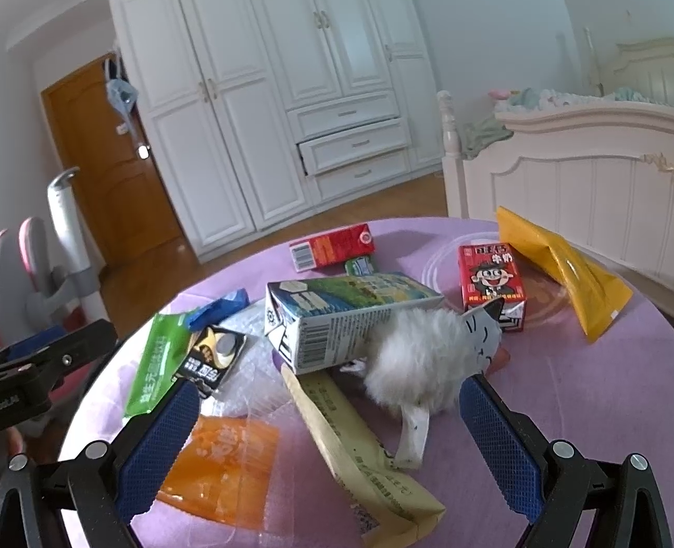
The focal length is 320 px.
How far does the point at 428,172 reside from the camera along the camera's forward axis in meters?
2.559

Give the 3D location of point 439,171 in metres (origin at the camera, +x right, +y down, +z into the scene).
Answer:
(0.870, -0.877, 2.552)

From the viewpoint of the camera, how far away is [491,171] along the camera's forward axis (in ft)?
3.444

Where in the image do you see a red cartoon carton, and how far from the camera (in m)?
(492, 281), 0.229 m

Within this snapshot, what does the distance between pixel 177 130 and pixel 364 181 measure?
1367 mm

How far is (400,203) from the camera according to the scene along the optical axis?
6.897 ft

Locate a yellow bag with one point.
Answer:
(563,270)

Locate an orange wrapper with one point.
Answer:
[224, 469]

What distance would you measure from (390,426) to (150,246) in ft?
10.777

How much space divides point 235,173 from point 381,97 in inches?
48.04

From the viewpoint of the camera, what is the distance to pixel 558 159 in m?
0.767

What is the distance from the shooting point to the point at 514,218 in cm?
25.2

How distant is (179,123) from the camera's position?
5.425 feet

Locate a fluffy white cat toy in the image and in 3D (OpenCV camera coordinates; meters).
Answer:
(427, 359), at (0.049, 0.045, 0.164)

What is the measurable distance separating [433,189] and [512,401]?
7.313ft

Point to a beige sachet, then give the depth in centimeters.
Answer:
(360, 458), 14.1 centimeters

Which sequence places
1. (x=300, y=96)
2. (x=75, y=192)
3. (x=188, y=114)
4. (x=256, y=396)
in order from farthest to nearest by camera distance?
(x=75, y=192) → (x=300, y=96) → (x=188, y=114) → (x=256, y=396)

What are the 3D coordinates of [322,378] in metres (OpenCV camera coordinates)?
(-0.009, 0.063, 0.187)

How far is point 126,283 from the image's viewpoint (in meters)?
2.196

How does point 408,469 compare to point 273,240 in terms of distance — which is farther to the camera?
point 273,240

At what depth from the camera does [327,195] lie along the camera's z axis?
88.72 inches

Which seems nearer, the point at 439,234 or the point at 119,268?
the point at 439,234

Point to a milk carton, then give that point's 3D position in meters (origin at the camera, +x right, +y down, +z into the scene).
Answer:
[349, 317], at (0.007, 0.025, 0.182)
